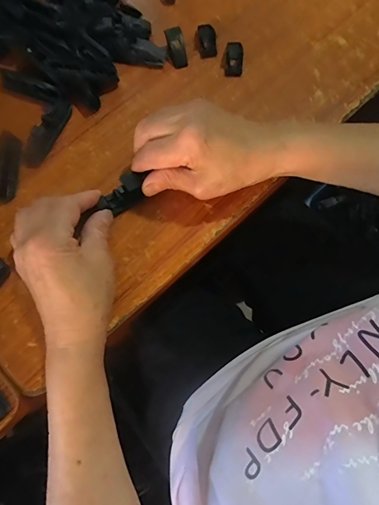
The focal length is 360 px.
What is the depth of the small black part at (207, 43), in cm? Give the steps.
Edge pixels: (204, 24), (206, 58)
True span ≈ 3.9 cm
Span in pixels = √((206 − 204)² + (58 − 24)²) = 34 px
Depth = focal length × true span / span in pixels = 360 × 3.9 / 34 = 41.3 cm
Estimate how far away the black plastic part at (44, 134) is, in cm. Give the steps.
Edge pixels: (65, 100), (25, 166)
True span ≈ 7.8 cm
Span in pixels = √((65 − 25)² + (166 − 100)²) = 77 px
Depth = focal length × true span / span in pixels = 360 × 7.8 / 77 = 36.5 cm
